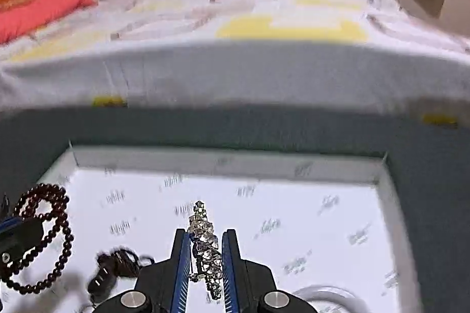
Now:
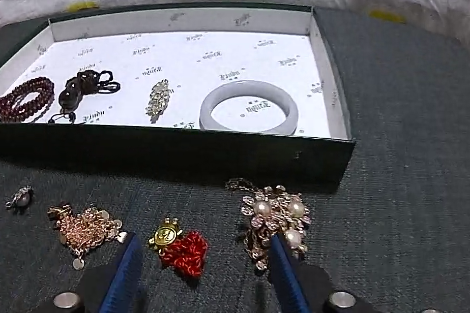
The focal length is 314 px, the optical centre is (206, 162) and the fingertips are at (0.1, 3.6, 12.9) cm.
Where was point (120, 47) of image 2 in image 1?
[158, 198]
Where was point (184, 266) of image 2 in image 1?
out of view
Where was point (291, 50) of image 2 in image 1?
[359, 214]
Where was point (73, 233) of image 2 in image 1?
out of view
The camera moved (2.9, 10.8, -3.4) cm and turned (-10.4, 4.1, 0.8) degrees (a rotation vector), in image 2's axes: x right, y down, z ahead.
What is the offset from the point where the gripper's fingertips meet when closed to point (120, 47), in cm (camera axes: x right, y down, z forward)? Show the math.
Same point in image 1: (158, 198)
Lens distortion: too large to triangulate
Depth ≈ 32.0 cm
Right of the camera ≈ -9.4 cm
Down from the camera ≈ -12.6 cm
From the fingertips = (right, down, depth) - fingertips = (-9.4, -12.6, 32.0) - (0.1, 3.6, 12.9) = (-9.5, -16.2, 19.1) cm
Between the fingers? no
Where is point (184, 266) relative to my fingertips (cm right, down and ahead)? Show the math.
Same point in image 1: out of view, so can't triangulate
Depth ≈ 14.1 cm
Right of the camera ≈ -1.0 cm
Down from the camera ≈ 4.9 cm
From the fingertips = (right, down, depth) - fingertips = (-1.0, 4.9, 14.1) - (0.1, 3.6, 12.9) = (-1.1, 1.3, 1.2) cm
Between the fingers? maybe
